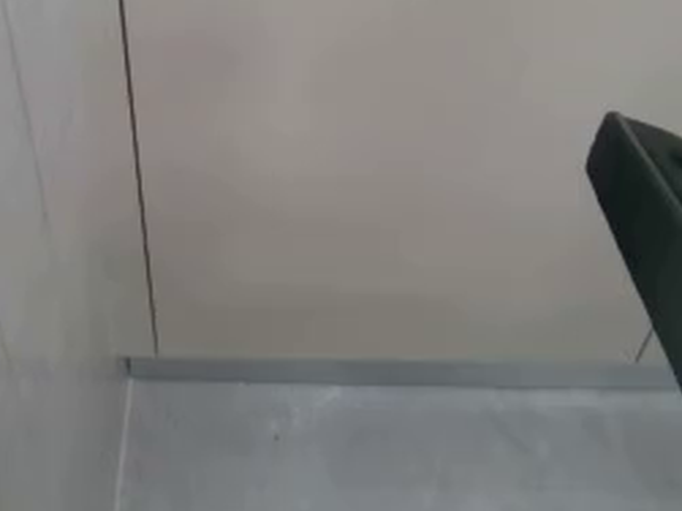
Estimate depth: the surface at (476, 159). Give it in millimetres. roughly 577 mm
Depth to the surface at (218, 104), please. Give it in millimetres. roughly 514 mm
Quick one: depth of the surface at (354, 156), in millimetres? roughly 562 mm
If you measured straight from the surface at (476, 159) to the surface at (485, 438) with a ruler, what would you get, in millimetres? roughly 306 mm
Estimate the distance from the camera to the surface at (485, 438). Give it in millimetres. roughly 791 mm
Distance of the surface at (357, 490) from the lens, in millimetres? roughly 741 mm
